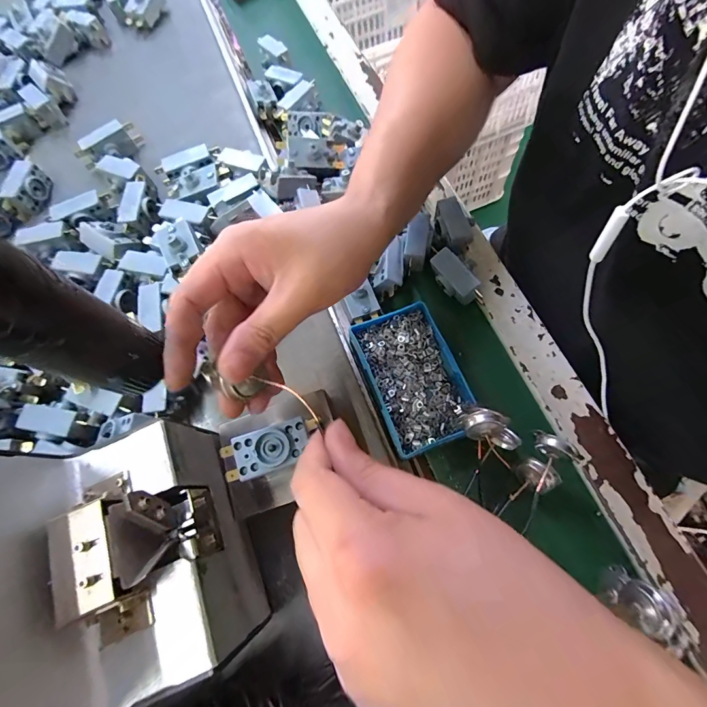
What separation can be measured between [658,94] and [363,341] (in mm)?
227

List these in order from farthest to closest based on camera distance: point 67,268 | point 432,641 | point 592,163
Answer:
point 67,268
point 592,163
point 432,641

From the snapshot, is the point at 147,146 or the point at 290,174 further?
the point at 147,146

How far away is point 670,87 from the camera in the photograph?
179mm

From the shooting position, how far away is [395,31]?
2.922ft

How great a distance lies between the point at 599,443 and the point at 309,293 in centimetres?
24.9

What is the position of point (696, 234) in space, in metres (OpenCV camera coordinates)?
(0.187, -0.065, 0.201)

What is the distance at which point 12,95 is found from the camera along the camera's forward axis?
422 mm

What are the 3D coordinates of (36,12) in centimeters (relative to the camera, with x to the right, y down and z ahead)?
(-39.4, -42.5, 45.8)

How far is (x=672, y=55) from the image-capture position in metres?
0.172

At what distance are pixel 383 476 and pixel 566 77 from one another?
26.6cm

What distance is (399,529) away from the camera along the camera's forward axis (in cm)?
12.3

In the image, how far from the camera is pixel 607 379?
0.273m

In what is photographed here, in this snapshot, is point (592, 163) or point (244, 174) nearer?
point (592, 163)

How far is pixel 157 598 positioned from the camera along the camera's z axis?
18.0 centimetres

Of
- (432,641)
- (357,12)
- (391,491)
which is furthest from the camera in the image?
(357,12)

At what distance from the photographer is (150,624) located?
0.576 ft

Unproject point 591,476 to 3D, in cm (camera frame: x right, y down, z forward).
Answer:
(17.6, 9.1, 27.3)

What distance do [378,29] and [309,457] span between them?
1.110 meters

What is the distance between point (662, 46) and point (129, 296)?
383 mm

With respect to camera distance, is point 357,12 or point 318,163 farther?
point 357,12

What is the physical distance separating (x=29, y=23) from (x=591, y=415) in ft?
2.488

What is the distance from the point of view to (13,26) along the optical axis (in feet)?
1.505
